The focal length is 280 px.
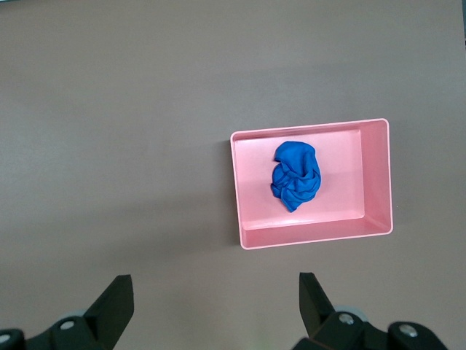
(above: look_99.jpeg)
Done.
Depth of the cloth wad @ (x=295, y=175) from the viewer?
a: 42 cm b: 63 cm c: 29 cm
b: 63 cm
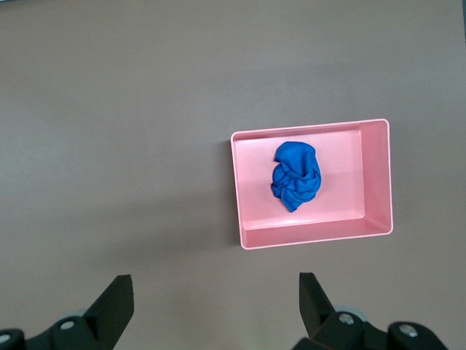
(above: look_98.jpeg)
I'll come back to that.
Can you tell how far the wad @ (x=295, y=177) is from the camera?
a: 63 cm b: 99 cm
a: 63 cm
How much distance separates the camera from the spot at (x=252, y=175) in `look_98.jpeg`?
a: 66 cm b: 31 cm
a: 66 cm
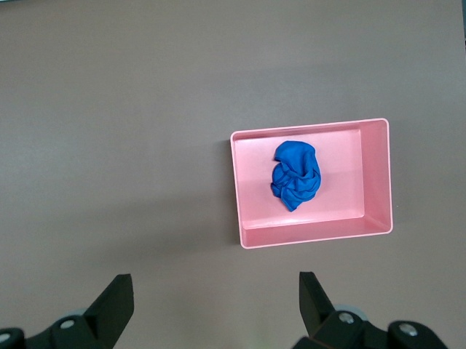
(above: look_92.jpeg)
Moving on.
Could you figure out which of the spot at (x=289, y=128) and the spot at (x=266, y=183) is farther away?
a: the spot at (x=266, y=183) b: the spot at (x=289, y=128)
a: the spot at (x=266, y=183)
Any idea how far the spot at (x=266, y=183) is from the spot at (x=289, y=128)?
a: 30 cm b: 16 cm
b: 16 cm
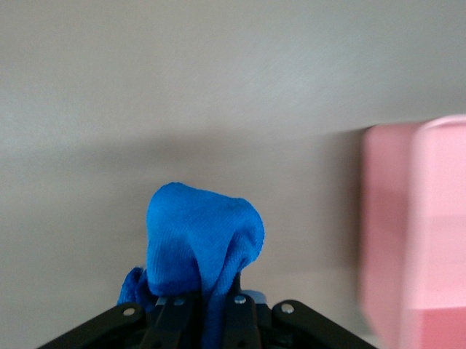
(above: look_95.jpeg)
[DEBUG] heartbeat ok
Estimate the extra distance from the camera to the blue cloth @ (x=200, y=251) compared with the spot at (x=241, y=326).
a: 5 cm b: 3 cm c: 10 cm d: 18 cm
a: 5 cm
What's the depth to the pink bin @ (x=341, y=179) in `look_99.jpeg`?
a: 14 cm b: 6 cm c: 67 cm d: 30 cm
c: 67 cm
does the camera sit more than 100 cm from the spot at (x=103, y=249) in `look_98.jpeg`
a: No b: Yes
a: No
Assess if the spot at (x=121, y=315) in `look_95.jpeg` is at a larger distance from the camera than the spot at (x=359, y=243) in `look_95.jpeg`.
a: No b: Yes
a: No
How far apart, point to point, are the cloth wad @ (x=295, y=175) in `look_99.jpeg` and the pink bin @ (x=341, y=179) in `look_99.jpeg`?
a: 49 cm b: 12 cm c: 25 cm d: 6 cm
b: 12 cm
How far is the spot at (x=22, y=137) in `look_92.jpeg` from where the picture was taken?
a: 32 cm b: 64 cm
b: 64 cm
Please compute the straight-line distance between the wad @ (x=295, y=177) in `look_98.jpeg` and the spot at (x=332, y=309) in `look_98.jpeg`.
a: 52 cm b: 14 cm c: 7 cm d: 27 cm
a: 52 cm
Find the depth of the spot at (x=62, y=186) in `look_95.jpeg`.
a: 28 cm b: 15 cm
a: 28 cm
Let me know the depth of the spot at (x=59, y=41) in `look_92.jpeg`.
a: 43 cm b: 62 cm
b: 62 cm
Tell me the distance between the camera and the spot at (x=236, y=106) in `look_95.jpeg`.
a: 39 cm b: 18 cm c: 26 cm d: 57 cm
c: 26 cm
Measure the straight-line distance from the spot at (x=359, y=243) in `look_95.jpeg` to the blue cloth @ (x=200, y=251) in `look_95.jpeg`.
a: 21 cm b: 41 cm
a: 21 cm
